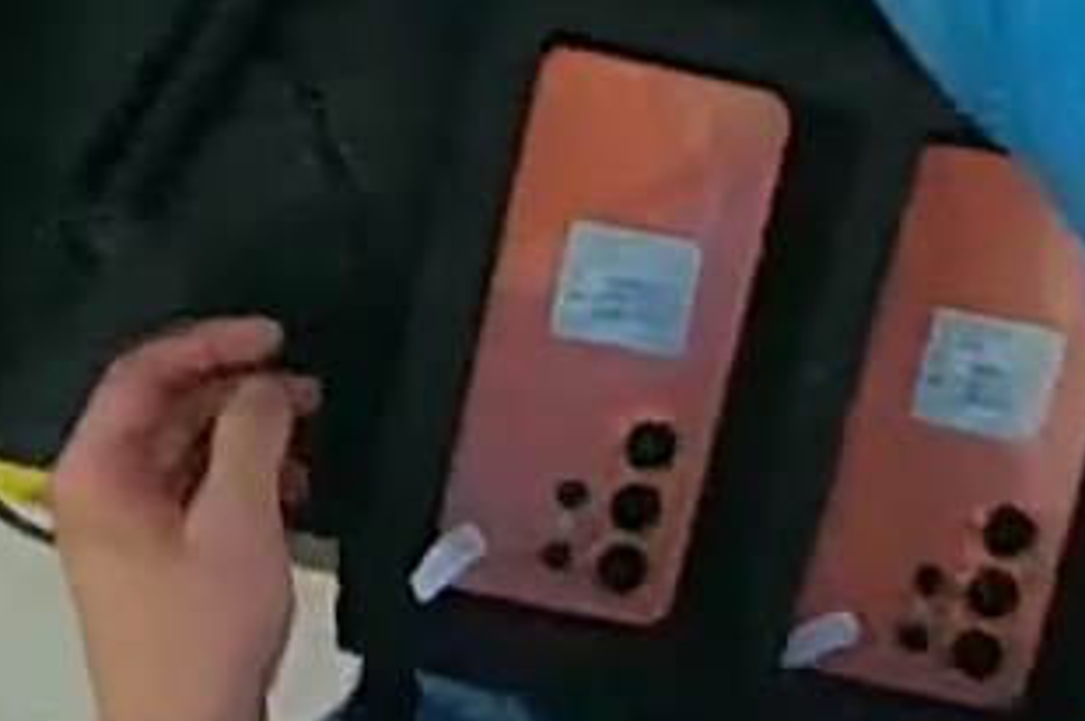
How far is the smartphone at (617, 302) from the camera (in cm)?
66.3
